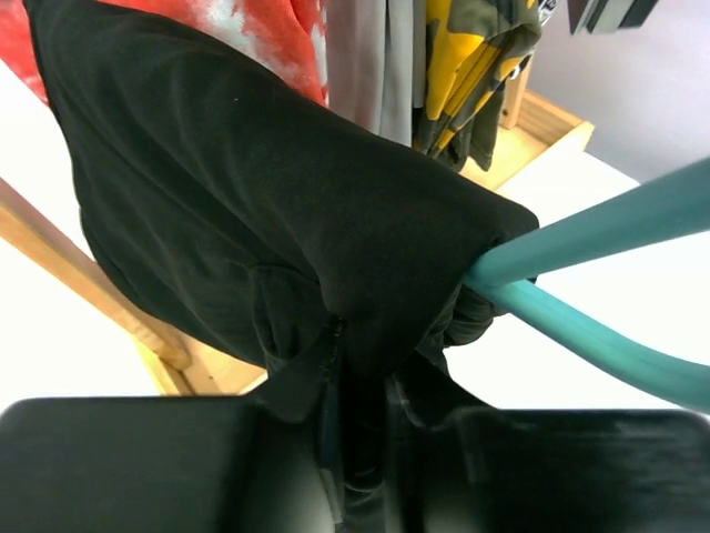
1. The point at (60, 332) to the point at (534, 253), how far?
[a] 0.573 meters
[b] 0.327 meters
[a] 0.573 meters
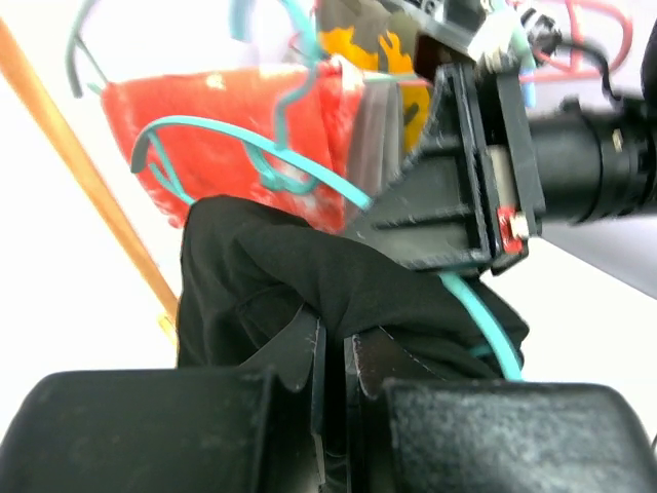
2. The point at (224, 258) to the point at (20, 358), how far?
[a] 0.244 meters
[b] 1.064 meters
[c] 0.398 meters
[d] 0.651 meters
[d] 0.651 meters
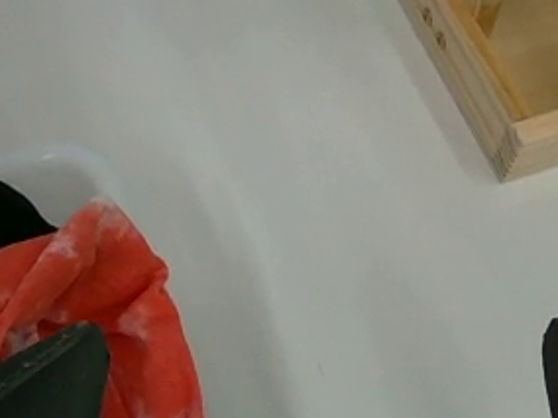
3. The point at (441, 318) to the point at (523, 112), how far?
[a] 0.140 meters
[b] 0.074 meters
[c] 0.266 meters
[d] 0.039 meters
[a] 0.140 meters
